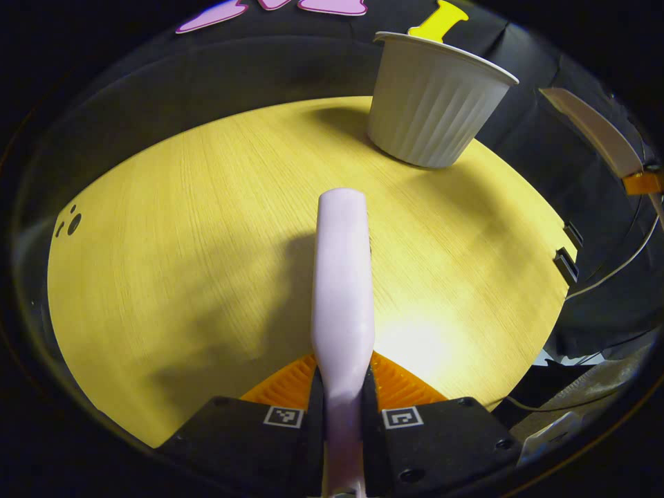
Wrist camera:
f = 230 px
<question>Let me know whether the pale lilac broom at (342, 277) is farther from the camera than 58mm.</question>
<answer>Yes</answer>
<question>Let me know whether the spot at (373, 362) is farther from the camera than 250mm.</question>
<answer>No</answer>
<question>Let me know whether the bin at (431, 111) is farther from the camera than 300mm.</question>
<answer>No</answer>
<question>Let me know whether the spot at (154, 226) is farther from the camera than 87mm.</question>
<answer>Yes</answer>
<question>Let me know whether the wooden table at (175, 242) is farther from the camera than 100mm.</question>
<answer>Yes</answer>
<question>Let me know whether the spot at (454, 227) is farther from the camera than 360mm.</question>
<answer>No</answer>
